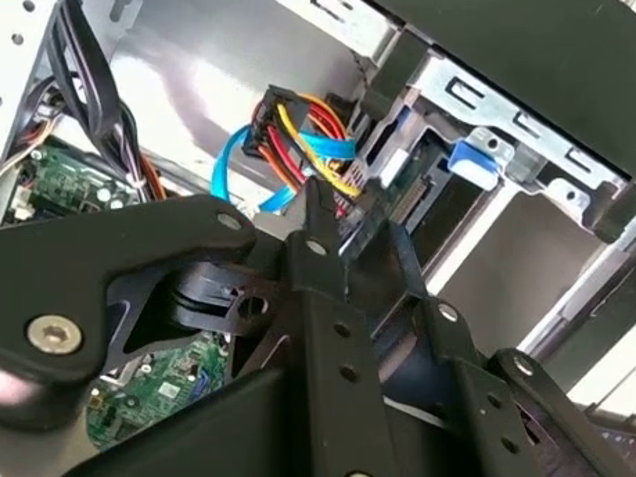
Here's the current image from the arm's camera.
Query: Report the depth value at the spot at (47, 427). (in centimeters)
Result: about 6.6 centimetres
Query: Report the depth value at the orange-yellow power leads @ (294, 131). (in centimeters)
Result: about 18.0 centimetres
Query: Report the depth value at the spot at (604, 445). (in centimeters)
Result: about 10.4 centimetres
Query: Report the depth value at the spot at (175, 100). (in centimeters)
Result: about 32.7 centimetres
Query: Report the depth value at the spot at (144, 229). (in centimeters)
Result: about 9.5 centimetres
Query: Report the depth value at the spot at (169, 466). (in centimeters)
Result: about 6.3 centimetres
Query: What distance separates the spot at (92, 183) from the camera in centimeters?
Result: about 32.7 centimetres
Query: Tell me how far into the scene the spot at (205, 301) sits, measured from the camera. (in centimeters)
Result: about 10.7 centimetres
